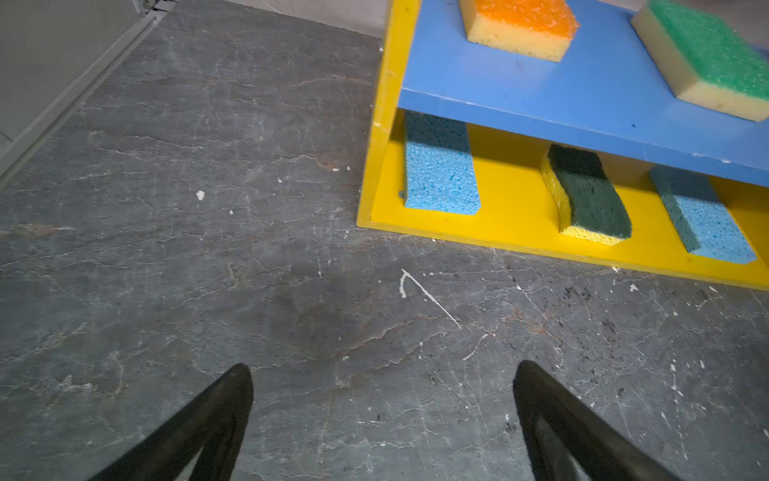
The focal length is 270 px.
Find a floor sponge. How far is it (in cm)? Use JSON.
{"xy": [594, 216], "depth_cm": 28.2}
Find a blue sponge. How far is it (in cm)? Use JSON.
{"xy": [441, 186], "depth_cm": 27.4}
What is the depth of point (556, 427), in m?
0.074
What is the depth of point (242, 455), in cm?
17.4
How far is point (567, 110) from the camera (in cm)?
16.3
